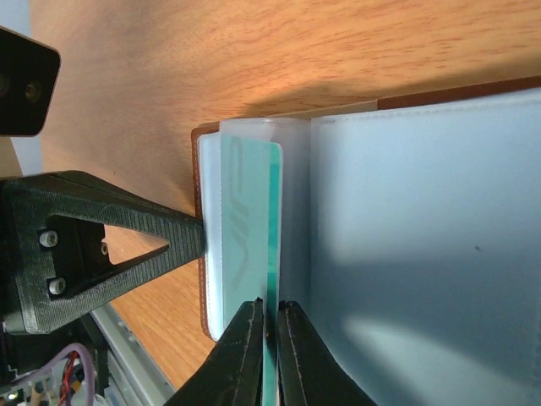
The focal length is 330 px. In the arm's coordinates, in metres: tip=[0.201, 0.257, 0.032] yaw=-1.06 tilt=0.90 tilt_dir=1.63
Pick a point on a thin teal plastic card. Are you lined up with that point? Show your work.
Thin teal plastic card: pixel (250, 161)
Where the gripper would land if lowered straight down: (270, 318)
Offset right in the image ≈ -0.014 m
Offset up in the image ≈ 0.045 m
Image right, in the arm's axes = (cos(yaw), sin(yaw)) = (cos(-1.06), sin(-1.06)) = (0.489, -0.872)
Image up, in the arm's axes = (-sin(yaw), cos(yaw)) = (0.872, 0.489)
Move = offset right × image right + offset up × image up = -0.014 × (0.489, -0.872) + 0.045 × (0.872, 0.489) = (0.032, 0.034) m
Goal = tip + move = (0.201, 0.257) + (0.032, 0.034) = (0.233, 0.291) m
Length of the move = √(0.032² + 0.034²) = 0.047 m
Lined up (within 0.02 m)? 0.047 ≥ 0.02, so no
